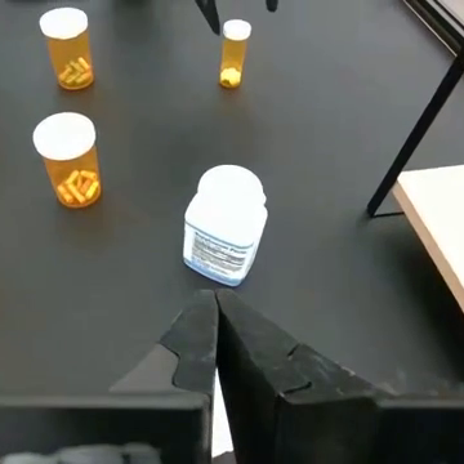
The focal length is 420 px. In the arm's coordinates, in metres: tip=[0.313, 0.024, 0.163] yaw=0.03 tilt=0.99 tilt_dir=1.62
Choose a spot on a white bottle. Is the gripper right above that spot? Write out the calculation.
White bottle: at (226, 217)
Going straight down, the gripper lands at: (197, 437)
Error right in the picture ≈ 0.019 m
Error up in the picture ≈ 0.112 m
Picture right, in the arm's axes = (cos(yaw), sin(yaw)) = (cos(0.03), sin(0.03)) = (1.000, 0.030)
Picture up, in the arm's axes = (-sin(yaw), cos(yaw)) = (-0.030, 1.000)
Move = error right × picture right + error up × picture up = 0.019 × (1.000, 0.030) + 0.112 × (-0.030, 1.000) = (0.016, 0.113) m
New position = tip + move = (0.313, 0.024) + (0.016, 0.113) = (0.329, 0.137) m
Length of the move = √(0.016² + 0.113²) = 0.114 m
Lined up (within 0.02 m)? 0.114 ≥ 0.02, so no
